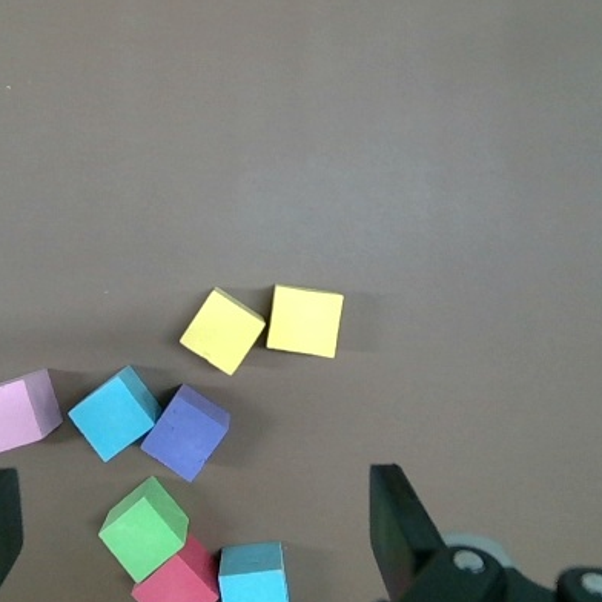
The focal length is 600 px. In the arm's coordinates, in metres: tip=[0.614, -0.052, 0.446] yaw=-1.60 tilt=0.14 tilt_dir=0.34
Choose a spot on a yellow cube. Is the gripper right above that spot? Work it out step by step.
Yellow cube: pixel (223, 332)
Spot straight below the gripper: (242, 327)
Gap right in the image ≈ -0.017 m
Gap up in the image ≈ -0.004 m
Image right, in the arm's axes = (cos(yaw), sin(yaw)) = (cos(-1.60), sin(-1.60)) = (-0.029, -1.000)
Image up, in the arm's axes = (-sin(yaw), cos(yaw)) = (1.000, -0.029)
Move = gap right × image right + gap up × image up = -0.017 × (-0.029, -1.000) + (-0.004) × (1.000, -0.029) = (-0.004, 0.017) m
Target = tip + move = (0.614, -0.052) + (-0.004, 0.017) = (0.610, -0.035) m
Length of the move = √((-0.004)² + 0.017²) = 0.017 m
Lined up (within 0.02 m)? 0.017 < 0.02, so yes
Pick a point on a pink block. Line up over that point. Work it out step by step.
Pink block: pixel (14, 412)
Spot straight below the gripper: (242, 327)
Gap right in the image ≈ -0.214 m
Gap up in the image ≈ -0.076 m
Image right, in the arm's axes = (cos(yaw), sin(yaw)) = (cos(-1.60), sin(-1.60)) = (-0.029, -1.000)
Image up, in the arm's axes = (-sin(yaw), cos(yaw)) = (1.000, -0.029)
Move = gap right × image right + gap up × image up = -0.214 × (-0.029, -1.000) + (-0.076) × (1.000, -0.029) = (-0.070, 0.216) m
Target = tip + move = (0.614, -0.052) + (-0.070, 0.216) = (0.544, 0.164) m
Length of the move = √((-0.070)² + 0.216²) = 0.227 m
Lined up before moving (within 0.02 m)? 0.227 ≥ 0.02, so no
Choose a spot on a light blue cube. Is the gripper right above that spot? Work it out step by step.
Light blue cube: pixel (120, 409)
Spot straight below the gripper: (242, 327)
Gap right in the image ≈ -0.115 m
Gap up in the image ≈ -0.075 m
Image right, in the arm's axes = (cos(yaw), sin(yaw)) = (cos(-1.60), sin(-1.60)) = (-0.029, -1.000)
Image up, in the arm's axes = (-sin(yaw), cos(yaw)) = (1.000, -0.029)
Move = gap right × image right + gap up × image up = -0.115 × (-0.029, -1.000) + (-0.075) × (1.000, -0.029) = (-0.072, 0.117) m
Target = tip + move = (0.614, -0.052) + (-0.072, 0.117) = (0.542, 0.065) m
Length of the move = √((-0.072)² + 0.117²) = 0.137 m
Lined up (within 0.02 m)? 0.137 ≥ 0.02, so no
